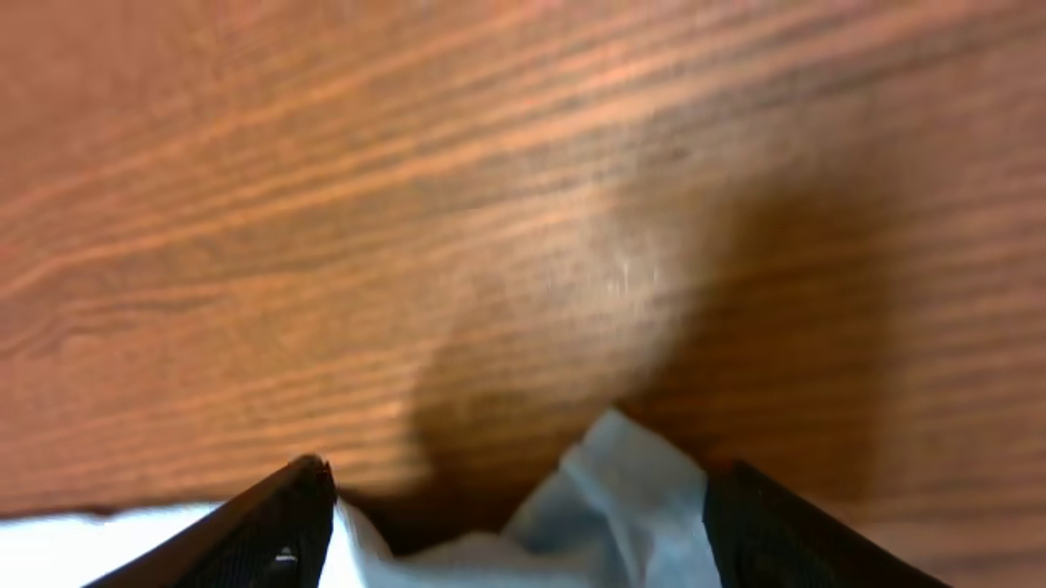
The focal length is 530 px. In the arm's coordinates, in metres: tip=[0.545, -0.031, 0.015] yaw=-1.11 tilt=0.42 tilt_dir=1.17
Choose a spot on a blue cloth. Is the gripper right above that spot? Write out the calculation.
Blue cloth: at (605, 530)
Where the gripper would land: (543, 443)
Error right in the image ≈ 0.014 m
Error up in the image ≈ -0.015 m
Image right, in the arm's axes = (cos(yaw), sin(yaw)) = (cos(-1.11), sin(-1.11)) = (0.445, -0.896)
Image up, in the arm's axes = (-sin(yaw), cos(yaw)) = (0.896, 0.445)
Move = error right × image right + error up × image up = 0.014 × (0.445, -0.896) + (-0.015) × (0.896, 0.445) = (-0.007, -0.019) m
Target = tip + move = (0.545, -0.031) + (-0.007, -0.019) = (0.538, -0.050) m
Length of the move = √((-0.007)² + (-0.019)²) = 0.02025 m
Lined up (within 0.02 m)? 0.02025 ≥ 0.02, so no
